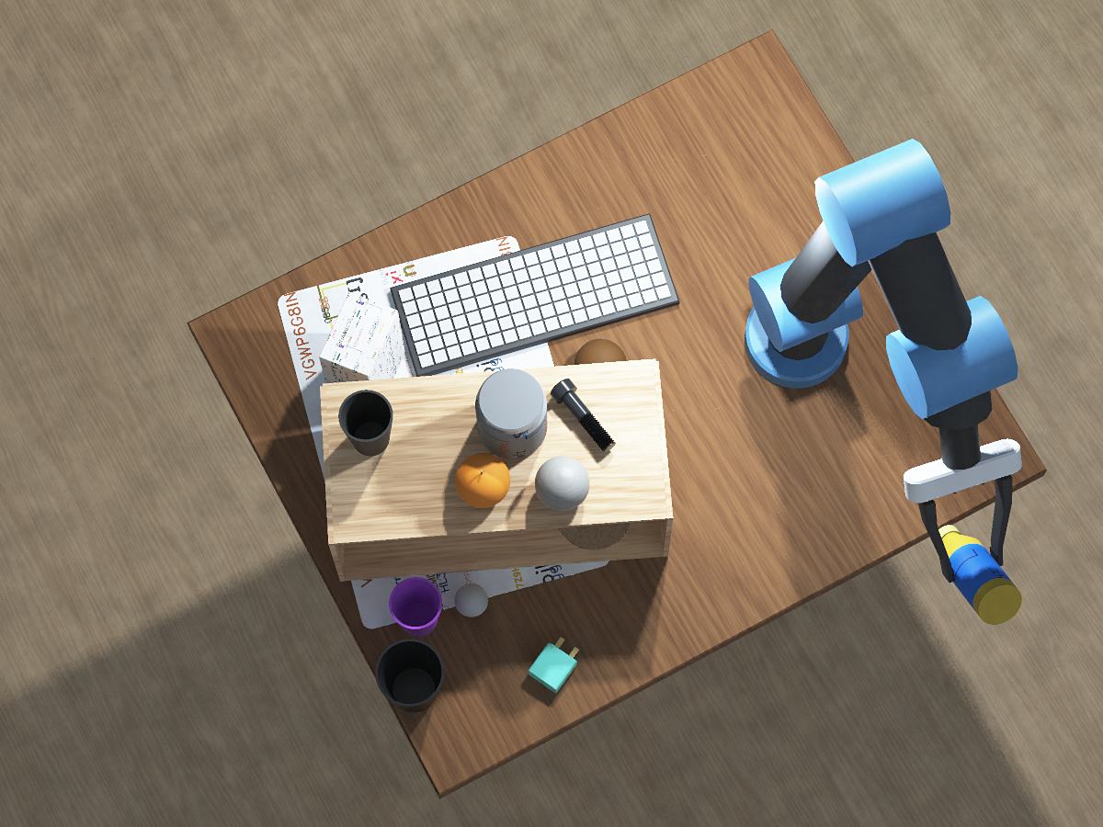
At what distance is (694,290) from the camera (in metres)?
3.683

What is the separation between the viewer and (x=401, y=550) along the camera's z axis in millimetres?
3570

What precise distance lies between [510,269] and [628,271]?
0.154 metres

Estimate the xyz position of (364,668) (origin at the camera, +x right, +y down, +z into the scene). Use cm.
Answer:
(-29.9, 40.8, 447.7)

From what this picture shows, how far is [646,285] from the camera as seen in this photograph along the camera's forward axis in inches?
144.37

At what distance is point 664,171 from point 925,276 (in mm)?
811

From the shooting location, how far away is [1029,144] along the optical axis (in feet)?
15.570

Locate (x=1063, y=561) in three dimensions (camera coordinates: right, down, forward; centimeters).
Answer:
(82.7, 24.0, 452.3)

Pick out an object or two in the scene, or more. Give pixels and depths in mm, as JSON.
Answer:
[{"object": "plug", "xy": [553, 665], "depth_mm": 3508}, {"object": "ball", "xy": [562, 483], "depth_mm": 3345}]

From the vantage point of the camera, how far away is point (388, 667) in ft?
11.403

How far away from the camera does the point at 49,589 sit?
4.520 m

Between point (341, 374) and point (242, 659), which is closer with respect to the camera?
point (341, 374)

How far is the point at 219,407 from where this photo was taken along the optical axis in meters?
4.612

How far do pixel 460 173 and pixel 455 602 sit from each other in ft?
4.499

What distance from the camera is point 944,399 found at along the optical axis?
3.042m

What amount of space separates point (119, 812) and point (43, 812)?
0.390 feet

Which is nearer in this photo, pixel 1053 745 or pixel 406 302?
pixel 406 302

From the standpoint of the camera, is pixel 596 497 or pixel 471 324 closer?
pixel 596 497
